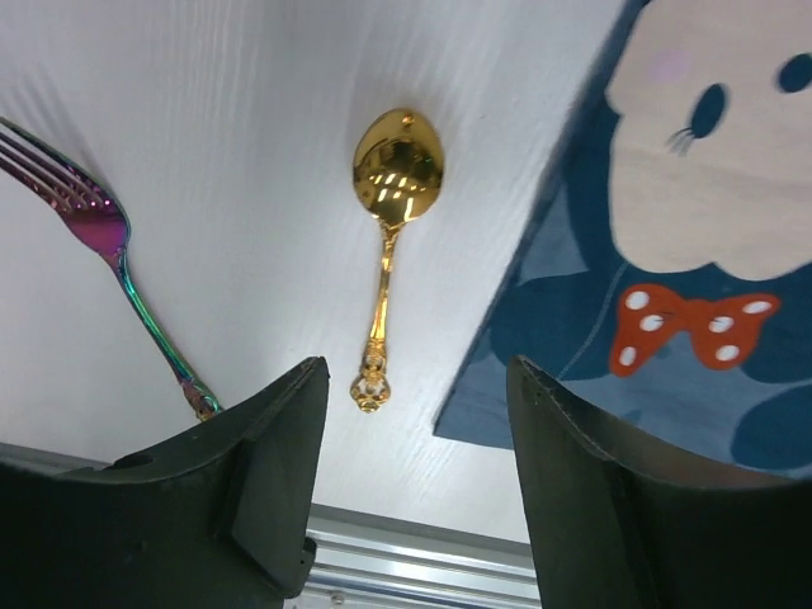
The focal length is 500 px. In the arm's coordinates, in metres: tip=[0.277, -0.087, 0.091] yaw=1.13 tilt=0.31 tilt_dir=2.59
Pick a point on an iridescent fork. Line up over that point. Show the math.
Iridescent fork: at (85, 206)
Where the gripper would land: (410, 253)
Error right in the picture ≈ -0.132 m
Error up in the picture ≈ 0.024 m
Picture right, in the arm's axes = (cos(yaw), sin(yaw)) = (cos(1.13), sin(1.13)) = (0.427, 0.904)
Picture up, in the arm's axes = (-sin(yaw), cos(yaw)) = (-0.904, 0.427)
Move = error right × picture right + error up × picture up = -0.132 × (0.427, 0.904) + 0.024 × (-0.904, 0.427) = (-0.078, -0.109) m
New position = tip + move = (0.277, -0.087) + (-0.078, -0.109) = (0.199, -0.196) m
Length of the move = √((-0.078)² + (-0.109)²) = 0.134 m
Lined up already (within 0.02 m)? 0.134 ≥ 0.02, so no
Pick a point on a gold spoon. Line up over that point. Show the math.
Gold spoon: at (399, 159)
Where the gripper would land: (410, 253)
Error right in the picture ≈ -0.003 m
Error up in the picture ≈ 0.045 m
Picture right, in the arm's axes = (cos(yaw), sin(yaw)) = (cos(1.13), sin(1.13)) = (0.427, 0.904)
Picture up, in the arm's axes = (-sin(yaw), cos(yaw)) = (-0.904, 0.427)
Move = error right × picture right + error up × picture up = -0.003 × (0.427, 0.904) + 0.045 × (-0.904, 0.427) = (-0.042, 0.017) m
New position = tip + move = (0.277, -0.087) + (-0.042, 0.017) = (0.235, -0.070) m
Length of the move = √((-0.042)² + 0.017²) = 0.045 m
Lined up already (within 0.02 m)? 0.045 ≥ 0.02, so no
